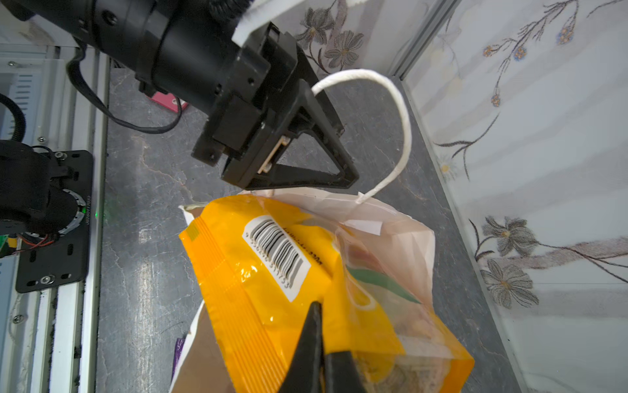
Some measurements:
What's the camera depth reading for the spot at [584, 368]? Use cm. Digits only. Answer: 39.9
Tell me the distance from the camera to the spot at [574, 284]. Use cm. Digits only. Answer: 39.9
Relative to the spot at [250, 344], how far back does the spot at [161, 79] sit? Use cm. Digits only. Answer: 3.4
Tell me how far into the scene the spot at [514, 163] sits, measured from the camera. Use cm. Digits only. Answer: 46.3
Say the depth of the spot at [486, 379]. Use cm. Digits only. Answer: 44.5
